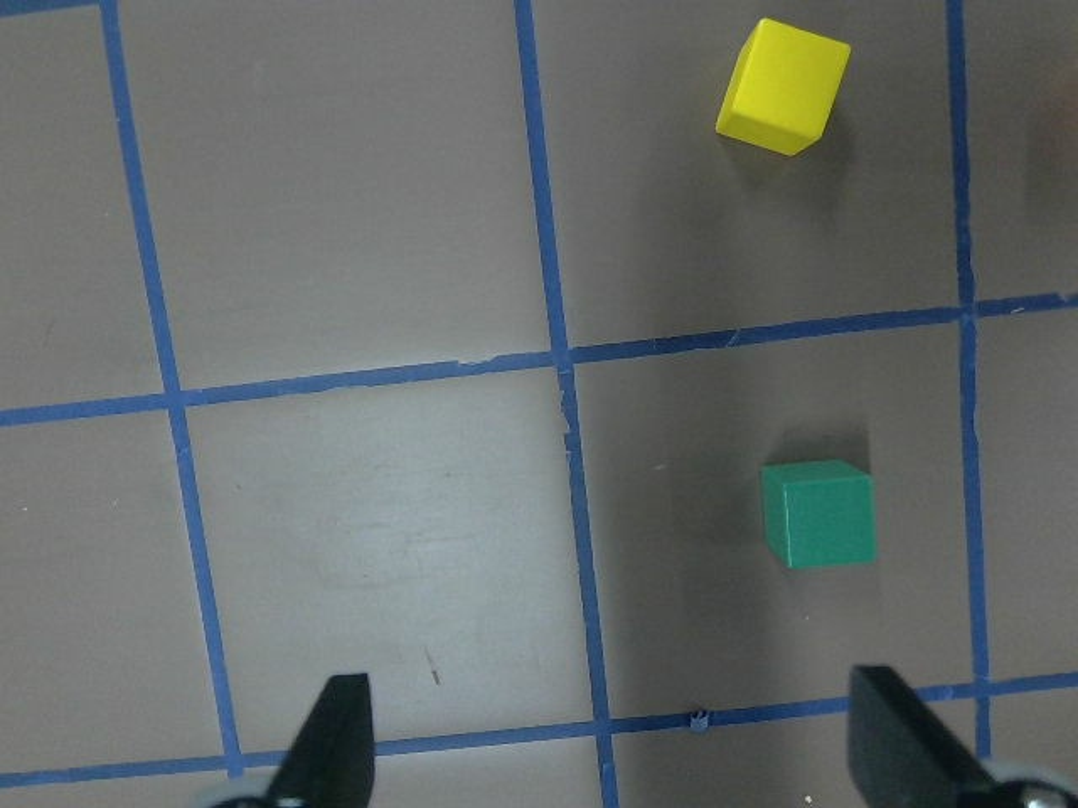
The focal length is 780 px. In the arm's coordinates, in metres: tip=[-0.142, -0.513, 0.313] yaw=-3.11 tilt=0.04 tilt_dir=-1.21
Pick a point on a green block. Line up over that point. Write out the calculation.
Green block: at (817, 504)
Where the gripper would land: (574, 461)
Error right in the picture ~ 0.129 m
Error up in the picture ~ -0.018 m
Picture right, in the arm's axes = (cos(yaw), sin(yaw)) = (cos(-3.11), sin(-3.11)) = (-1.000, -0.032)
Picture up, in the arm's axes = (-sin(yaw), cos(yaw)) = (0.032, -1.000)
Move = error right * picture right + error up * picture up = 0.129 * (-1.000, -0.032) + (-0.018) * (0.032, -1.000) = (-0.130, 0.014) m
Goal = tip + move = (-0.142, -0.513) + (-0.130, 0.014) = (-0.272, -0.499) m
Distance to move = sqrt((-0.130)**2 + 0.014**2) = 0.131 m
Lined up before moving (within 0.02 m)? 0.131 >= 0.02, so no
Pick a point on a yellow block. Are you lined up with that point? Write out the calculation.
Yellow block: at (787, 74)
Where the gripper would land: (574, 461)
Error right in the picture ~ 0.111 m
Error up in the picture ~ 0.207 m
Picture right, in the arm's axes = (cos(yaw), sin(yaw)) = (cos(-3.11), sin(-3.11)) = (-1.000, -0.032)
Picture up, in the arm's axes = (-sin(yaw), cos(yaw)) = (0.032, -1.000)
Move = error right * picture right + error up * picture up = 0.111 * (-1.000, -0.032) + 0.207 * (0.032, -1.000) = (-0.104, -0.211) m
Goal = tip + move = (-0.142, -0.513) + (-0.104, -0.211) = (-0.246, -0.724) m
Distance to move = sqrt((-0.104)**2 + (-0.211)**2) = 0.235 m
Lined up (within 0.02 m)? 0.235 >= 0.02, so no
